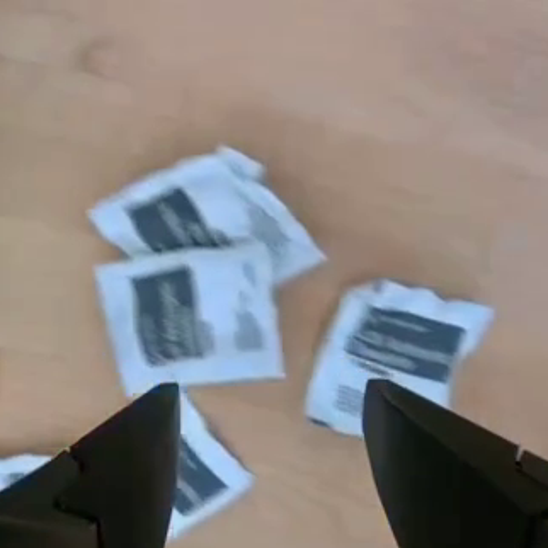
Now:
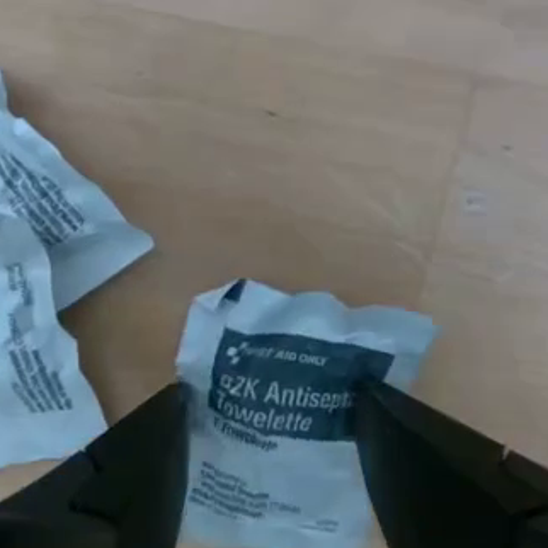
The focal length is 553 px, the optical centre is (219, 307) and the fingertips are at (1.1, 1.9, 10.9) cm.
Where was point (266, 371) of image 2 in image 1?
[391, 332]
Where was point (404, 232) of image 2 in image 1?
[471, 258]
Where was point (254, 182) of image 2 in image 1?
[386, 226]
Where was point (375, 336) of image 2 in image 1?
[457, 318]
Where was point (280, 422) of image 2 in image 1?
[396, 362]
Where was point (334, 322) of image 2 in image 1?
[435, 309]
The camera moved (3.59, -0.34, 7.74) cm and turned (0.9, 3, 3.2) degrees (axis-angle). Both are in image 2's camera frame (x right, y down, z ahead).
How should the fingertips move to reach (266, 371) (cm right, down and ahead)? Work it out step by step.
In image 1: (391, 332)
Lens distortion: small
With the camera's turn undone = (391, 332) rotated by (-0.9, -3, -3.2) degrees = (361, 332)
Parallax in x = 361 - 266 = 95 px
Pixels from centre = 361 - 219 = 142 px
Depth = (focal length * move right - pixels from centre * move ahead) / parallax = (553 * 3.59 - 142 * 7.74) / 95 = (1985.27 - 1099.08) / 95 = 886.19 / 95 = 9.3 cm
Right of the camera = (x - centre x) * depth / focal length = (266 - 219) * 9.3 / 553 = 0.8 cm
Down from the camera = (y - centre y) * depth / focal length = (371 - 307) * 9.3 / 553 = 1.1 cm
Offset = (right, down, depth) - fingertips = (0.8, 1.1, 9.3) - (1.1, 1.9, 10.9) = (-0.3, -0.8, -1.6) cm
Would the fingertips close on that exact spot? maybe
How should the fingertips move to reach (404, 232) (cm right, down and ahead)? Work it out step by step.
In image 1: (471, 258)
Lens distortion: small, but the point shifts too little to triangulate reliably
Estimated depth: about 10.1 cm
Right of the camera = (x - centre x) * depth / focal length = (404 - 219) * 10.1 / 553 = 3.4 cm
Down from the camera = (y - centre y) * depth / focal length = (232 - 307) * 10.1 / 553 = -1.4 cm
Offset = (right, down, depth) - fingertips = (3.4, -1.4, 10.1) - (1.1, 1.9, 10.9) = (2.3, -3.3, -0.8) cm
Would the fingertips close on that exact spot? no
